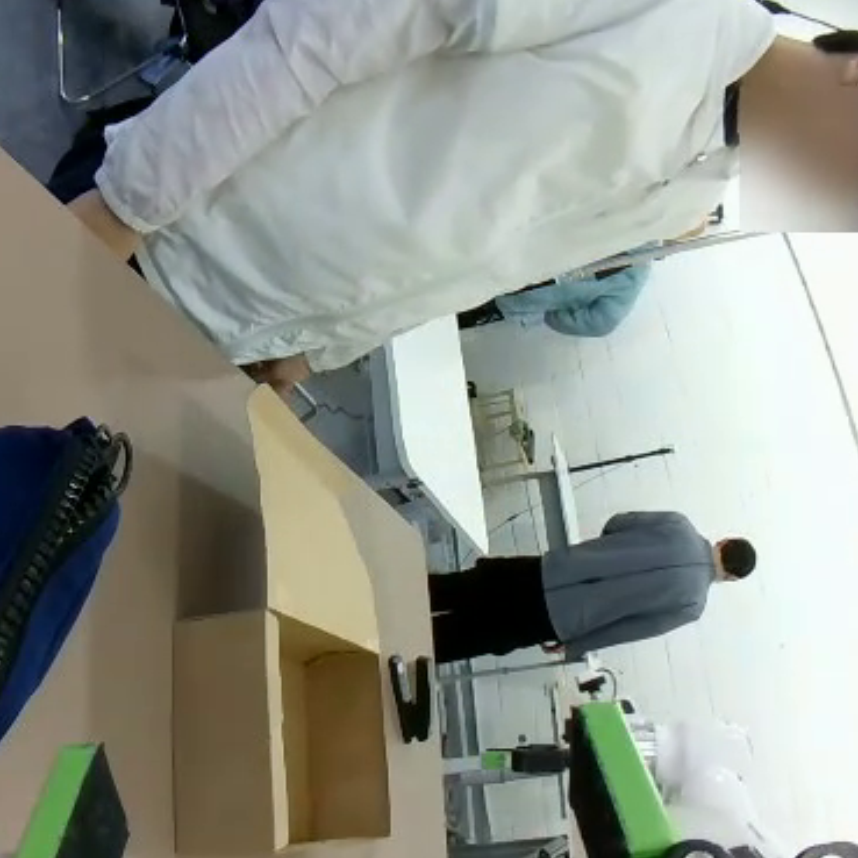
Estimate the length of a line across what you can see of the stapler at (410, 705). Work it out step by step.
Physical size ≈ 11.2 cm
Edges: (410, 661), (410, 742)
Size in pixels = 742 - 661 = 81 px
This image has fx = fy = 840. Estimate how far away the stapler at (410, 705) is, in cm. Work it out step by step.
Distance from the camera = focal length * physical size / size in pixels = 840 * 11.2 / 81 = 116.1 cm
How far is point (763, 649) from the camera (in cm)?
393.2
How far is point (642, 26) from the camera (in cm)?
58.4
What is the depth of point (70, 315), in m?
0.59
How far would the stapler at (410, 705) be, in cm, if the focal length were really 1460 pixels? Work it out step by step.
Distance from the camera = focal length * physical size / size in pixels = 1460 * 11.2 / 81 = 201.9 cm
